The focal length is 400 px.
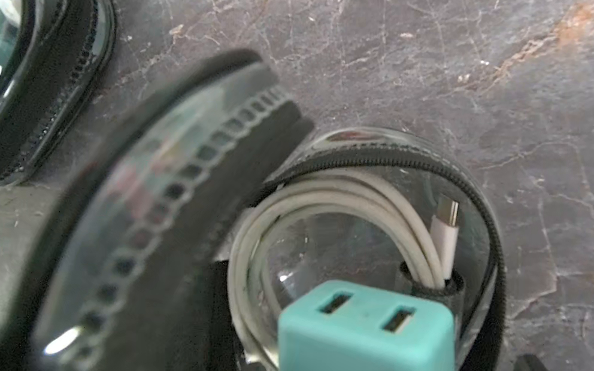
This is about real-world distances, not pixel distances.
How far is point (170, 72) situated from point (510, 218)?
0.14m

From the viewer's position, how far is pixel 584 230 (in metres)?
0.10

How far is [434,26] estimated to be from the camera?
12.7 cm

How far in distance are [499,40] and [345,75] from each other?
0.05 meters

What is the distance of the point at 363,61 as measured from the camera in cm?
13.9

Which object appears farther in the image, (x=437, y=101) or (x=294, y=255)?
(x=294, y=255)

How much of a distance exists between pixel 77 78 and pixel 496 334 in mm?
182

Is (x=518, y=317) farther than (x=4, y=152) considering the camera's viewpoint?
No

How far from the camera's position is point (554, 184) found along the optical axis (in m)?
0.11

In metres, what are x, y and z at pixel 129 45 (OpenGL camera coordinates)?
(-0.069, 0.057, -0.189)

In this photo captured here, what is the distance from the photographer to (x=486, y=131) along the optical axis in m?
0.12

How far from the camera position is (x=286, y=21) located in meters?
0.15

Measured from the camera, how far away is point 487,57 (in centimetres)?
11.9

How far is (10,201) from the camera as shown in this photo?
220 millimetres

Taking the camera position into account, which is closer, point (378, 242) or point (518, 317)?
point (518, 317)

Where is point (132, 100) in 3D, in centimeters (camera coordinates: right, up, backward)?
(-6.6, 3.4, -18.8)

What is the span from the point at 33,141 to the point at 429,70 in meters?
0.17
